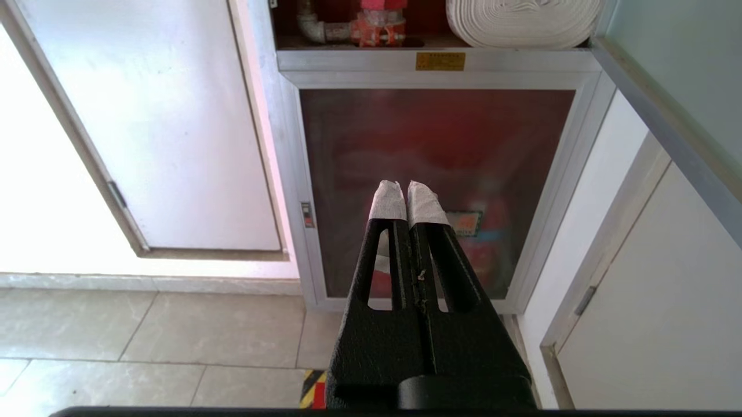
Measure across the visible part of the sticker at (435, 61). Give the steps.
True span: about 8.9 cm
Endpoints: (416, 61), (464, 61)
Span in pixels = 464 - 416 = 48 px
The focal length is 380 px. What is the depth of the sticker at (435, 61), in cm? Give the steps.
Distance from the camera = focal length * true span / span in pixels = 380 * 8.9 / 48 = 70.5 cm
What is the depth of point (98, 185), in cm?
114.9
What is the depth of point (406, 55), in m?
0.691
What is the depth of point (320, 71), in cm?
71.8
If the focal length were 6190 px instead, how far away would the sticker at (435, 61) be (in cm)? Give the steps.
Distance from the camera = focal length * true span / span in pixels = 6190 * 8.9 / 48 = 1147.7 cm
